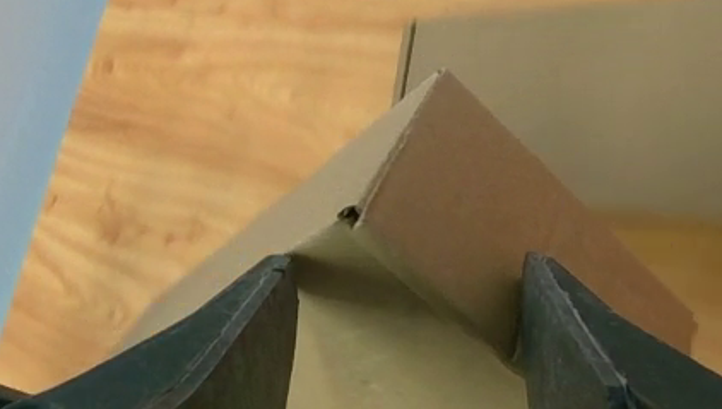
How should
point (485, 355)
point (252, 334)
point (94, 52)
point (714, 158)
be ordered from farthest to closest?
1. point (94, 52)
2. point (714, 158)
3. point (485, 355)
4. point (252, 334)

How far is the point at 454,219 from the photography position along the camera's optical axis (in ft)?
0.486

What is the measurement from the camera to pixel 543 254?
152 mm

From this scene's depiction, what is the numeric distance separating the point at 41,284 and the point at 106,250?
8.7 centimetres

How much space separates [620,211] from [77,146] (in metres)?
0.487

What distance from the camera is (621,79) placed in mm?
302

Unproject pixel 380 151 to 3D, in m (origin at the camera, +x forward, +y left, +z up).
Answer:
(0.152, -0.004, 0.011)

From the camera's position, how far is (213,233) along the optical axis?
1.678ft

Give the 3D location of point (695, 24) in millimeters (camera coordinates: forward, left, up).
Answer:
(286, -135, 72)

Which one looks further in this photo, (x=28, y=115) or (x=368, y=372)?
(x=28, y=115)

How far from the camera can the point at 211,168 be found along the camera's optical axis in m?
0.525

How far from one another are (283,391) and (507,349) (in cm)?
4.4

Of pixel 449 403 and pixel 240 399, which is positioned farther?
pixel 449 403

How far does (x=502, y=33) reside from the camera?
343mm

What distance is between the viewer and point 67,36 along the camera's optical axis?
0.683 m

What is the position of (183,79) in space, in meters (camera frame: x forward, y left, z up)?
(0.567, 0.134, 0.096)

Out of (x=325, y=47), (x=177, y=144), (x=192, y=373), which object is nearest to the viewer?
(x=192, y=373)

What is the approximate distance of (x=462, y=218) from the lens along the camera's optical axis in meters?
0.150

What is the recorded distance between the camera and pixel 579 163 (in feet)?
1.004

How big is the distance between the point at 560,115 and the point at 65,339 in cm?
44.1

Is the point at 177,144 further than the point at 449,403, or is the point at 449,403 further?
the point at 177,144

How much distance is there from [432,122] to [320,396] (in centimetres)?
7.0

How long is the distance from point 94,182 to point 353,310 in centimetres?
50.7
